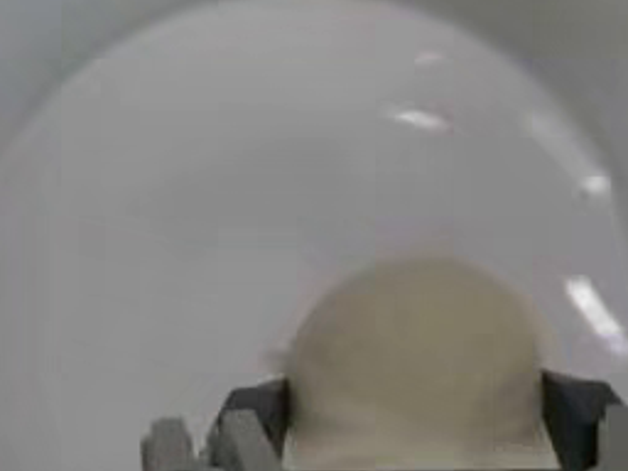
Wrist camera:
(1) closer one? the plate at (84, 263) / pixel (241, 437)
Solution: Pixel (241, 437).
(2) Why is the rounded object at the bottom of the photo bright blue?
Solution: It isn't blue; it is a pale beige.
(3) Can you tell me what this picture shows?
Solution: A blurry close-up shows a gripper with a smooth, rounded beige item between its jaws, in front of a large, shiny, pale round dish.
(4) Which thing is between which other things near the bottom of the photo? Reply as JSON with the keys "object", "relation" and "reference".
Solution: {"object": "rounded beige item", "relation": "between", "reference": "dark gripper jaws"}
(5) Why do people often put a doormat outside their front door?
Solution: It lets people wipe dirt and water off their shoes before they come inside.
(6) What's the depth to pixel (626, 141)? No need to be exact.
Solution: ~16 inches.
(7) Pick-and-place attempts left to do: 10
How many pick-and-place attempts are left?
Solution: There are 10 pick-and-place attempts left.
